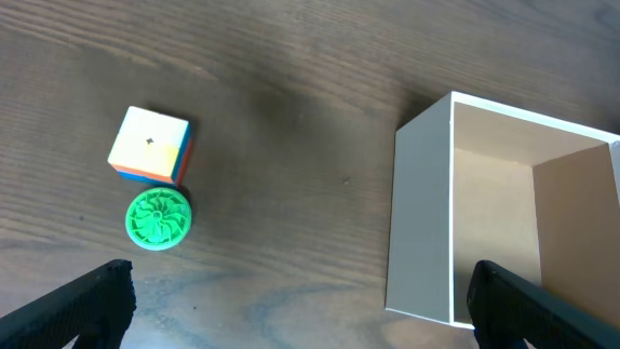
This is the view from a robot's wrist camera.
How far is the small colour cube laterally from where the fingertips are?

Left 11.7 cm

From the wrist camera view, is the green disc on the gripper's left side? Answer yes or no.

Yes

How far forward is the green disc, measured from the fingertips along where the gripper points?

16.6 cm

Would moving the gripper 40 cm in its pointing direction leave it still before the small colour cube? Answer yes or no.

No

